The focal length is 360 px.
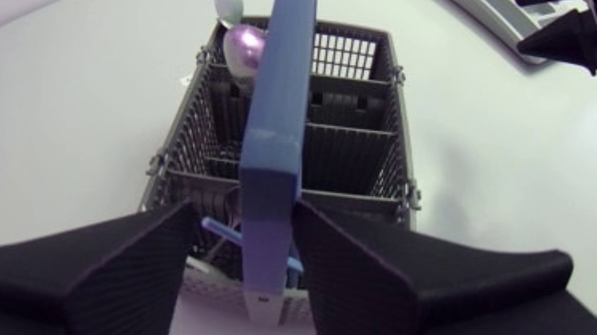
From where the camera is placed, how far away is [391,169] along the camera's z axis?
253mm

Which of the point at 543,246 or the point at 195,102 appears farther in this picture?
the point at 543,246

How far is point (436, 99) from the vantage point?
0.415 metres

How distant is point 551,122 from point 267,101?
0.473 meters

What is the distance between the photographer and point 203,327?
0.257 metres

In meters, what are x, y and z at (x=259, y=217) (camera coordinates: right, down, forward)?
(-0.012, 0.016, 0.114)

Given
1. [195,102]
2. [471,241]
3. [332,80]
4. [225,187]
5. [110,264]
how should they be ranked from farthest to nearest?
1. [471,241]
2. [332,80]
3. [195,102]
4. [225,187]
5. [110,264]

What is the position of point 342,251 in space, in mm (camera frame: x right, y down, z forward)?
(9, 17, 73)

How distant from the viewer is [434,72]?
17.51 inches

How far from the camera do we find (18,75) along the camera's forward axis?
400 millimetres

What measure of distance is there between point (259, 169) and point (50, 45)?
540 millimetres

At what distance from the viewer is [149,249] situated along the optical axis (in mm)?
71

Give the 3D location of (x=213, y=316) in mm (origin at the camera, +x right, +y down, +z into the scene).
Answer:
(-63, 119, 262)

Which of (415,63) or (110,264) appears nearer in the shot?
(110,264)

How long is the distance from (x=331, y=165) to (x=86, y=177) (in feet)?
0.791

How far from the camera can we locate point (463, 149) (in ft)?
1.228

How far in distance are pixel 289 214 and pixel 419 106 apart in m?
0.340

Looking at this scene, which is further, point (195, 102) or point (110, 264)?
point (195, 102)

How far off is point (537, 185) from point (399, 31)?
29.3cm

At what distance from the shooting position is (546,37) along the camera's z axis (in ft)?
0.790

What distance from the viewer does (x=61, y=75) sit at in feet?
1.321

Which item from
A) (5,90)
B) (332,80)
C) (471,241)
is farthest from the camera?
(5,90)

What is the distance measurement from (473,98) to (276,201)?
40.2 centimetres
